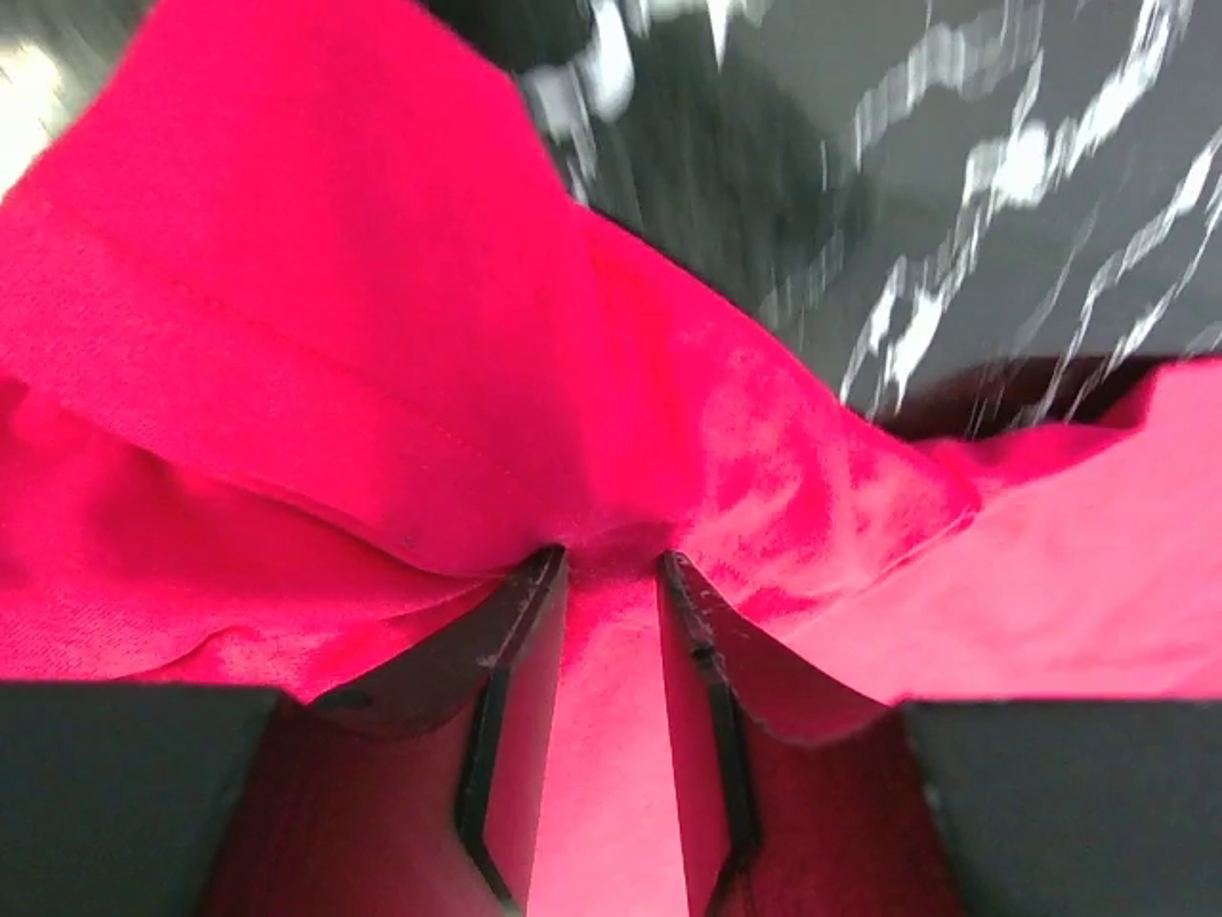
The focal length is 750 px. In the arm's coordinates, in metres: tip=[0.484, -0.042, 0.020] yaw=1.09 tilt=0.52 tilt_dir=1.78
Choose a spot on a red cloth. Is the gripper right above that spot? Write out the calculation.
Red cloth: at (287, 287)
Spot straight below the gripper: (604, 562)
Gap right in the picture ≈ -0.048 m
Gap up in the picture ≈ 0.061 m
Picture right, in the arm's axes = (cos(yaw), sin(yaw)) = (cos(1.09), sin(1.09)) = (0.462, 0.887)
Picture up, in the arm's axes = (-sin(yaw), cos(yaw)) = (-0.887, 0.462)
Move = gap right · picture right + gap up · picture up = -0.048 · (0.462, 0.887) + 0.061 · (-0.887, 0.462) = (-0.076, -0.014) m
Goal = tip + move = (0.484, -0.042) + (-0.076, -0.014) = (0.408, -0.056) m
Distance to move = √((-0.076)² + (-0.014)²) = 0.077 m
Lined up (within 0.02 m)? 0.077 ≥ 0.02, so no
